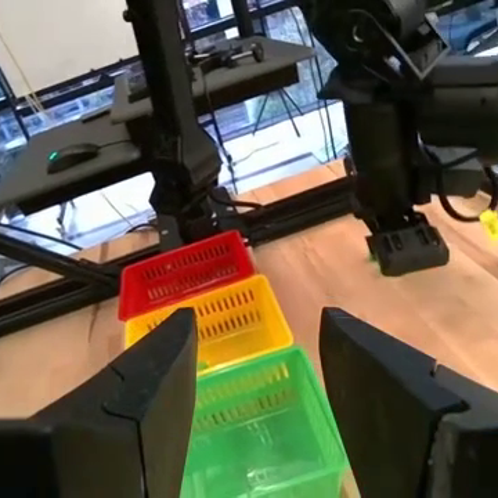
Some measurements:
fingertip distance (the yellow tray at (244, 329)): 37.8 cm
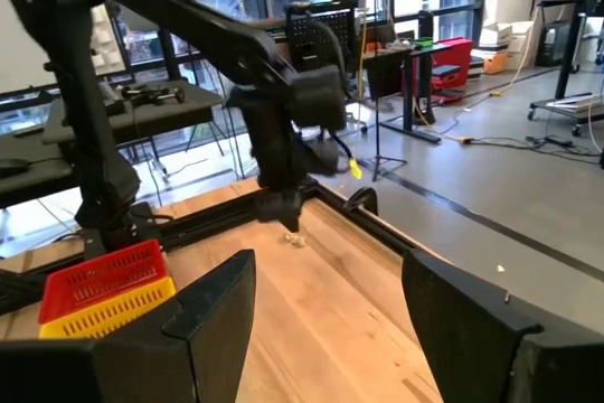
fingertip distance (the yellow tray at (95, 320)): 44.7 cm
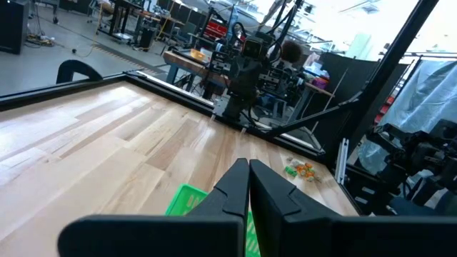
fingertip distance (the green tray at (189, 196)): 19.8 cm
